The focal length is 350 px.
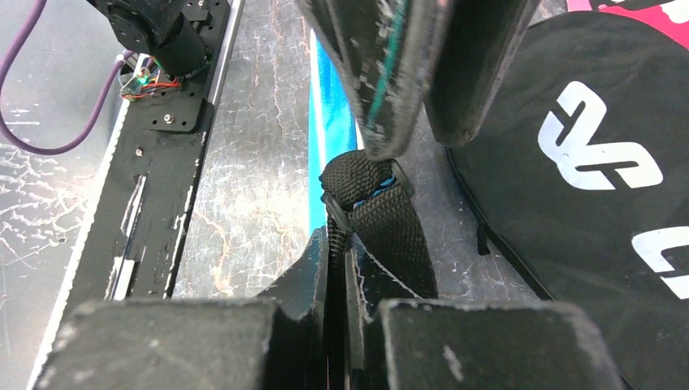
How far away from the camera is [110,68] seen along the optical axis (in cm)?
47.2

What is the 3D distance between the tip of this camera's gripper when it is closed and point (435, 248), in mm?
220

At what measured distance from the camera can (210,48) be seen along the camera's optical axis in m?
0.447

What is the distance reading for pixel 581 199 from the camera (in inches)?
12.16

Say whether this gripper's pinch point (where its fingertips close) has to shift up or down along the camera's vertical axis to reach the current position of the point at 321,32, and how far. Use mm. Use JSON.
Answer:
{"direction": "up", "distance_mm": 63}

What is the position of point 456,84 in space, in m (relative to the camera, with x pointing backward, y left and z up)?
(-0.103, -0.033, 0.033)

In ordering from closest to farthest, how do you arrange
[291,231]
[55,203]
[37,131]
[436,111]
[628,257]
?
[436,111] < [628,257] < [291,231] < [55,203] < [37,131]

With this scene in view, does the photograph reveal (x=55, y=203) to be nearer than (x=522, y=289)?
No

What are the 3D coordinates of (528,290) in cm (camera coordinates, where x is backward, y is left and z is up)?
(-32.3, -17.2, -8.7)

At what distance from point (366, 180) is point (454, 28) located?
5.9 cm

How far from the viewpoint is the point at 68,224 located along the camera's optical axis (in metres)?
0.408

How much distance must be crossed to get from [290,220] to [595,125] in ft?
1.001

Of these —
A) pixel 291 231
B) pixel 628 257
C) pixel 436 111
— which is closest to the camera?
pixel 436 111

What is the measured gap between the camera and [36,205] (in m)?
0.422

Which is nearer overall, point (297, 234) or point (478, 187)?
point (478, 187)

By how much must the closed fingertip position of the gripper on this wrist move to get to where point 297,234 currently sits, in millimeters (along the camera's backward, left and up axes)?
(-220, 46, -23)

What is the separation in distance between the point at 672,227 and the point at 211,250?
16.57 inches

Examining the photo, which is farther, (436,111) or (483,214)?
(483,214)

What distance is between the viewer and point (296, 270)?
96mm

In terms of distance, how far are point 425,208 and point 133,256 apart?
322mm

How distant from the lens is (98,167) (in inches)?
16.77

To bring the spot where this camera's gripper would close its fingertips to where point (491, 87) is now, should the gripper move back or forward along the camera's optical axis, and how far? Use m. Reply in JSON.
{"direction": "back", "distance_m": 0.051}

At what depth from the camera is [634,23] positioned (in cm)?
32.9

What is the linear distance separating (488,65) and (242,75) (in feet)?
1.313

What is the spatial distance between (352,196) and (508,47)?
2.72 inches

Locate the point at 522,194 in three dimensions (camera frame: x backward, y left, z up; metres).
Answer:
(-0.324, -0.167, 0.002)

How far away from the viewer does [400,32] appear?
0.254 ft
